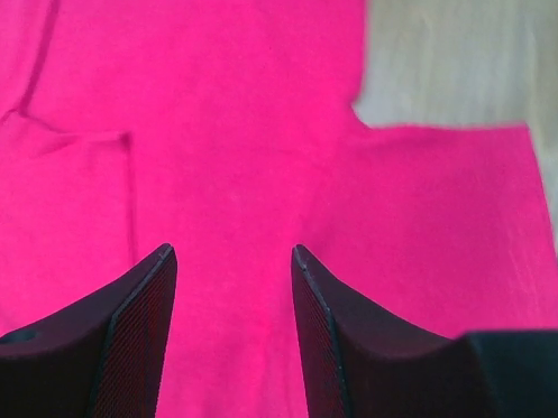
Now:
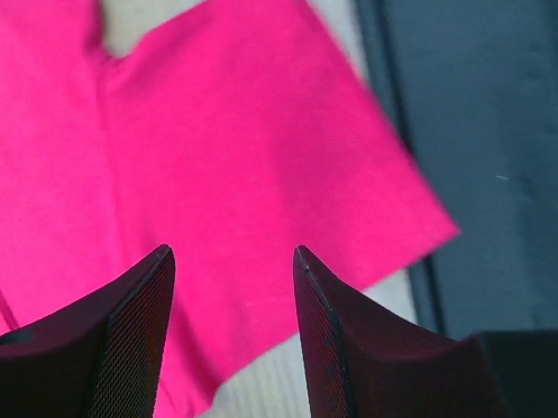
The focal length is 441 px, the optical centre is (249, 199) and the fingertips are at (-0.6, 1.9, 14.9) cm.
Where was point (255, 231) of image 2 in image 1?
[417, 313]
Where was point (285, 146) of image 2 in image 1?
[475, 262]
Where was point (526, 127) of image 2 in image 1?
out of view
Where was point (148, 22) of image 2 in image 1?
[404, 117]
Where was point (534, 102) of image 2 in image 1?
out of view
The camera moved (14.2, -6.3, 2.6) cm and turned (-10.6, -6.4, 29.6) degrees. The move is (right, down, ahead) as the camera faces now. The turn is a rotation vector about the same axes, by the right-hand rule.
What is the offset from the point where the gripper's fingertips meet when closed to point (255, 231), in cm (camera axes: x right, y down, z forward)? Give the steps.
In image 1: (417, 313)
Lens distortion: small
Corrected for the turn = (417, 313) rotated by (10.6, 6.4, -29.6) degrees = (488, 123)
Shift in x = 488 - 255 = 233 px
Pixels from centre = 488 - 249 = 239 px
Depth = (focal length * move right - pixels from centre * move ahead) / shift = (441 * 14.2 - 239 * 2.6) / 233 = (6262.2 - 621.4) / 233 = 5640.8 / 233 = 24.2 cm
Right of the camera = (x - centre x) * depth / focal length = (255 - 249) * 24.2 / 441 = 0.3 cm
Down from the camera = (y - centre y) * depth / focal length = (231 - 199) * 24.2 / 441 = 1.8 cm
From the fingertips = (right, down, depth) - fingertips = (0.3, 1.8, 24.2) - (-0.6, 1.9, 14.9) = (0.9, -0.1, 9.3) cm
Between the fingers? no
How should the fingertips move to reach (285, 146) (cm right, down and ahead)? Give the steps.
In image 1: (475, 262)
Lens distortion: small
Corrected for the turn = (475, 262) rotated by (10.6, 6.4, -29.6) degrees = (524, 42)
Shift in x = 524 - 285 = 239 px
Pixels from centre = 524 - 249 = 275 px
Depth = (focal length * move right - pixels from centre * move ahead) / shift = (441 * 14.2 - 275 * 2.6) / 239 = (6262.2 - 715) / 239 = 5547.2 / 239 = 23.2 cm
Right of the camera = (x - centre x) * depth / focal length = (285 - 249) * 23.2 / 441 = 1.9 cm
Down from the camera = (y - centre y) * depth / focal length = (146 - 199) * 23.2 / 441 = -2.8 cm
From the fingertips = (right, down, depth) - fingertips = (1.9, -2.8, 23.2) - (-0.6, 1.9, 14.9) = (2.5, -4.7, 8.3) cm
Between the fingers? no
